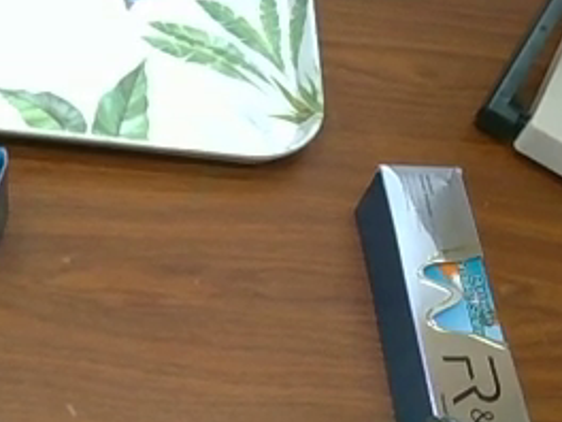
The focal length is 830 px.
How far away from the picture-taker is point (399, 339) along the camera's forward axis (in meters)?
0.401

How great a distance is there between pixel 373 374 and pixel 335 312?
0.038 m

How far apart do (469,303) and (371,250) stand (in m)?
0.064

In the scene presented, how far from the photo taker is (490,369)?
0.381 m

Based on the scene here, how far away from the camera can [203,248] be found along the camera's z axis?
1.408 feet

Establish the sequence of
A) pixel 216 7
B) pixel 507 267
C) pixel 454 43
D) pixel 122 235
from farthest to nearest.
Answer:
1. pixel 454 43
2. pixel 216 7
3. pixel 507 267
4. pixel 122 235

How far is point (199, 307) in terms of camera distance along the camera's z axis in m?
0.408

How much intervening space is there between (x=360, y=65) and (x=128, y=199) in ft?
0.615

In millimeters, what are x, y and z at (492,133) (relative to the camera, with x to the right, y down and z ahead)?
(131, -47, 527)

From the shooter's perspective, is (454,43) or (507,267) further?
(454,43)

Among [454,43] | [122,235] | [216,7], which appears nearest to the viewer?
[122,235]

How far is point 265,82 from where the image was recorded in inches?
19.84

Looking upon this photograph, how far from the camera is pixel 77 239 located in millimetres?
414

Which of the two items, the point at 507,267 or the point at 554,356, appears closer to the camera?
the point at 554,356

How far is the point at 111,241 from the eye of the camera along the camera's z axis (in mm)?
418

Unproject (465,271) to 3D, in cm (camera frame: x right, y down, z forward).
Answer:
(9.0, 3.0, 41.1)

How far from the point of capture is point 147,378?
38.0cm

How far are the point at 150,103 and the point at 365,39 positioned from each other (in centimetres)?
16.2

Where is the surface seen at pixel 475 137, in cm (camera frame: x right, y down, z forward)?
(12.1, -4.4, 52.7)

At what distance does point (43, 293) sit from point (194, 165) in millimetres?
115

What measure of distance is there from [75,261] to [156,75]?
131 millimetres

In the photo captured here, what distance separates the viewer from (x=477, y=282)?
0.410 metres

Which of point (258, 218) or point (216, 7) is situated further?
point (216, 7)
